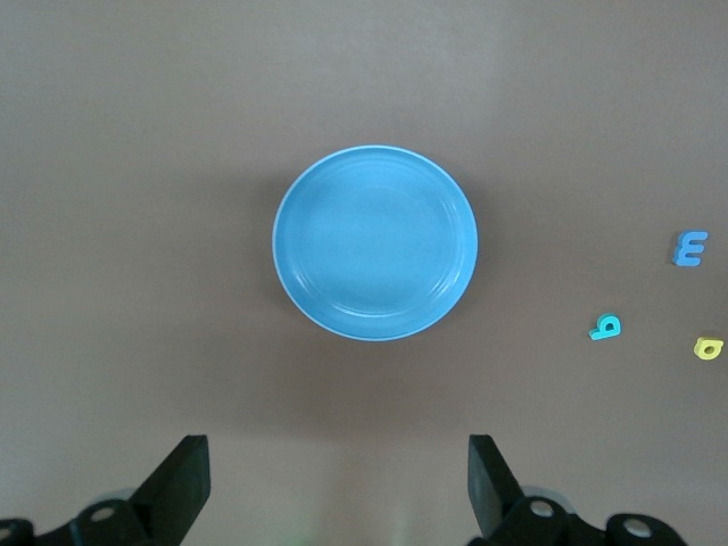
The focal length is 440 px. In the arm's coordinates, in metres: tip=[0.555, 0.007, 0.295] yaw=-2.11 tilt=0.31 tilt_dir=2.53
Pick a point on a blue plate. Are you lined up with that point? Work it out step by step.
Blue plate: at (375, 233)
Spot straight below the gripper: (363, 226)
Error right in the picture ≈ 0.013 m
Error up in the picture ≈ -0.008 m
Picture right, in the arm's axes = (cos(yaw), sin(yaw)) = (cos(-2.11), sin(-2.11)) = (-0.513, -0.858)
Picture up, in the arm's axes = (-sin(yaw), cos(yaw)) = (0.858, -0.513)
Move = error right · picture right + error up · picture up = 0.013 · (-0.513, -0.858) + (-0.008) · (0.858, -0.513) = (-0.014, -0.007) m
New position = tip + move = (0.555, 0.007) + (-0.014, -0.007) = (0.541, 0.000) m
Length of the move = √((-0.014)² + (-0.007)²) = 0.016 m
Lined up (within 0.02 m)? 0.016 < 0.02, so yes
